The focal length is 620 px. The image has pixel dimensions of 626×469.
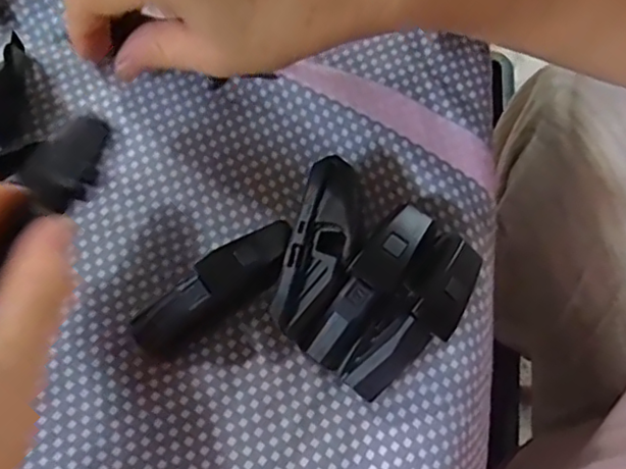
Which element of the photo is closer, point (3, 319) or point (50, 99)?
point (3, 319)

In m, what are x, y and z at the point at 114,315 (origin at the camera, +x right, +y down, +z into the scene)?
(-0.079, 0.032, 0.245)

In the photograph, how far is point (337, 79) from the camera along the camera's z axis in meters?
0.274

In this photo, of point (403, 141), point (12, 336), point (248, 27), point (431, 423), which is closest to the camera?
point (12, 336)

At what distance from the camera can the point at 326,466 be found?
22.9 cm

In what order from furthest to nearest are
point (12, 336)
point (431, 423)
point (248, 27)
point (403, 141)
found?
point (403, 141), point (431, 423), point (248, 27), point (12, 336)

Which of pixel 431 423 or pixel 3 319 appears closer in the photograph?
pixel 3 319

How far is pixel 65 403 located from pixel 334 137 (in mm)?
152

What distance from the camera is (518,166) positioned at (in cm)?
38.3

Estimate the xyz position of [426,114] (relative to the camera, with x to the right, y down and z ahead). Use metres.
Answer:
(0.050, -0.053, 0.272)

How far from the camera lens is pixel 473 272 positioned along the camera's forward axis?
0.239m

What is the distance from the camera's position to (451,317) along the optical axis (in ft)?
0.738

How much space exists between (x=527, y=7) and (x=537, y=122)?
0.127 m

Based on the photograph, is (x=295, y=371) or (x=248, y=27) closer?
(x=248, y=27)

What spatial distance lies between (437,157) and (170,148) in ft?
0.377

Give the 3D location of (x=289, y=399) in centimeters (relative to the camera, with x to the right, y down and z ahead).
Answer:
(-0.9, 6.3, 23.7)

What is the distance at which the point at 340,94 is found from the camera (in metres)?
0.270

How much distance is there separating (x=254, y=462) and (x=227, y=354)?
4.1cm

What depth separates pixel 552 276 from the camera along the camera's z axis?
1.259 feet

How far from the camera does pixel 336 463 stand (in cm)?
23.0

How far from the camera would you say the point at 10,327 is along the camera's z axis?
0.175m

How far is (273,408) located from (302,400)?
11mm

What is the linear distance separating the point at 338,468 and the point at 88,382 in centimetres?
10.1
